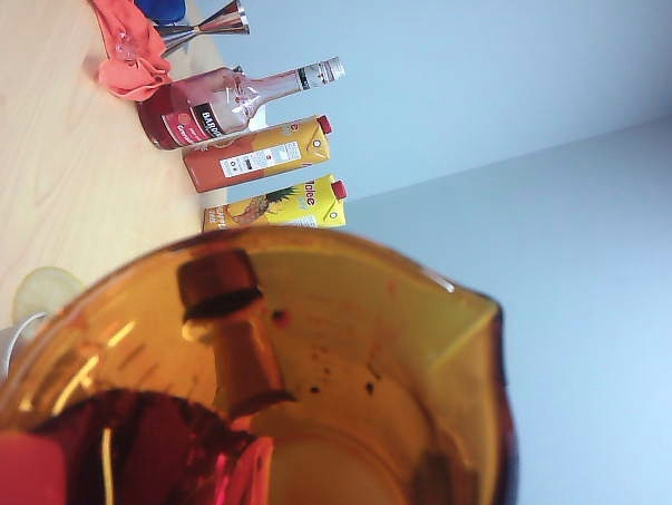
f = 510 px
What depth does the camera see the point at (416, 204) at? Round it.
2.5 metres
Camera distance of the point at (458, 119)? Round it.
2.3 metres
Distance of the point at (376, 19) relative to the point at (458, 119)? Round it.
0.6 metres
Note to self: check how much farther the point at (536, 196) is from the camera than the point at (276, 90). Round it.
1.6 metres
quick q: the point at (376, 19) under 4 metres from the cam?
yes
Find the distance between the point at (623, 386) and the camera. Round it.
1.7 metres
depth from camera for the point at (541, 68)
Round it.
2.1 metres
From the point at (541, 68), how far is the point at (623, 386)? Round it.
1.3 metres
